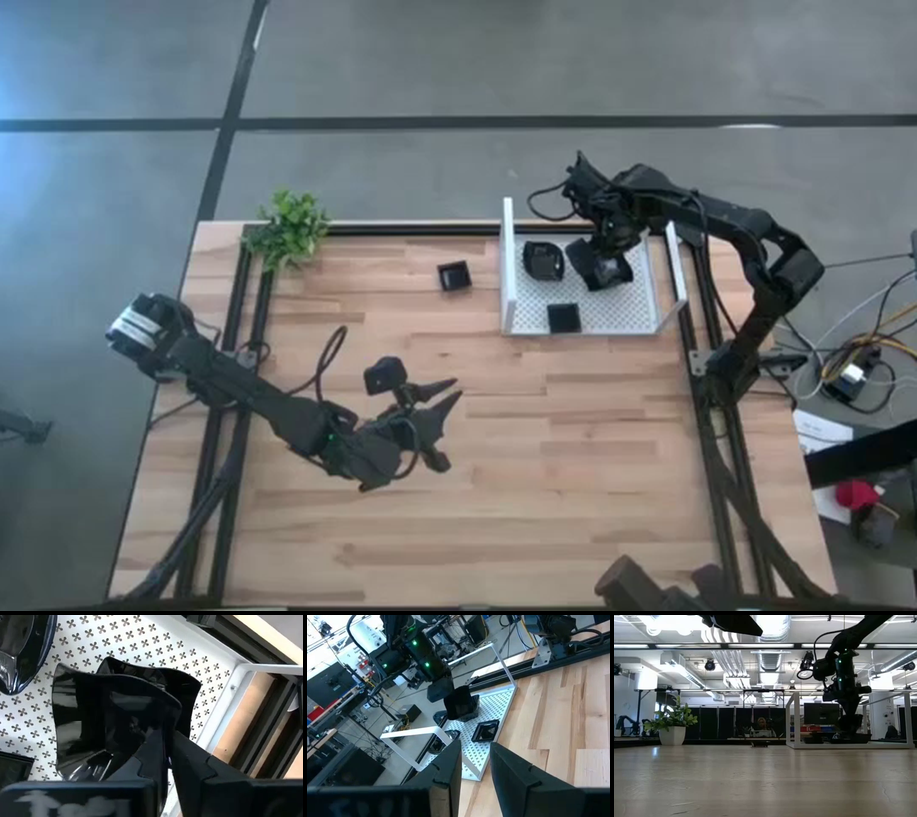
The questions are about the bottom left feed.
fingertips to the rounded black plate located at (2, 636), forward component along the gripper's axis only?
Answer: About 0.054 meters.
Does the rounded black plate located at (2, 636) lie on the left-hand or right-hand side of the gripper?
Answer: Left for the rounded black plate located at (2, 636).
